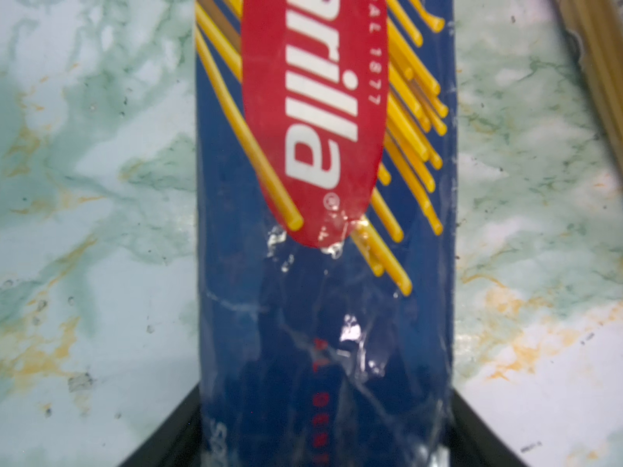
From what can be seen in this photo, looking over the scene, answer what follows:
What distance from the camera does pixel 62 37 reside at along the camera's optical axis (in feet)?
0.31

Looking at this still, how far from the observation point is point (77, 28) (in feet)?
0.31

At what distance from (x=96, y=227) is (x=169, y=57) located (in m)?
0.07

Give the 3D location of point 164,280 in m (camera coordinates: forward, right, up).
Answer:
(0.101, -0.055, -0.016)

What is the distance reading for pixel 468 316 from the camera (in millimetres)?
101

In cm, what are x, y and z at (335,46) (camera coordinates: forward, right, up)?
(6.0, 0.6, 4.2)

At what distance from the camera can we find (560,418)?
0.10m

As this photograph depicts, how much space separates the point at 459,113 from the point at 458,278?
0.194 ft

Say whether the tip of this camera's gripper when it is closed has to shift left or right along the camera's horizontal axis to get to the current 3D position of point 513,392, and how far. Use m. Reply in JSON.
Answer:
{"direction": "right", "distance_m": 0.075}

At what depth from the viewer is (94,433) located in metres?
0.10

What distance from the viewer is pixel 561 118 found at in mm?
95

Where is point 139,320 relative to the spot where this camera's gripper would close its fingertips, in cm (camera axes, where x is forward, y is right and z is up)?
(0.5, -6.7, 1.5)

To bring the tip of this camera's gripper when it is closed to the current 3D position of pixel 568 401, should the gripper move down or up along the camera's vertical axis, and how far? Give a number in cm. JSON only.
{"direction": "down", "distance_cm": 1.7}

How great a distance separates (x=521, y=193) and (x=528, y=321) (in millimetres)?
47

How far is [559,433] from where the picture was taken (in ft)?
0.34

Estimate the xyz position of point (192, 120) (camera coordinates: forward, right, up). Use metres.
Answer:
(0.097, -0.044, 0.040)

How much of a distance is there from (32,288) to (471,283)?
6.46 inches

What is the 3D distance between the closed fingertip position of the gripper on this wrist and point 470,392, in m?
0.06

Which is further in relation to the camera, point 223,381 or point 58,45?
point 58,45

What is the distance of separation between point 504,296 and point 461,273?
19 mm

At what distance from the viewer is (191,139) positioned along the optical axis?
0.320 feet

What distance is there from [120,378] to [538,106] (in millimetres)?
186

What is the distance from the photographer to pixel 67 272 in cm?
10.1

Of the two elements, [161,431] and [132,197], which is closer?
[161,431]

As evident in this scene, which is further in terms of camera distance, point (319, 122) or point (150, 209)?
point (150, 209)
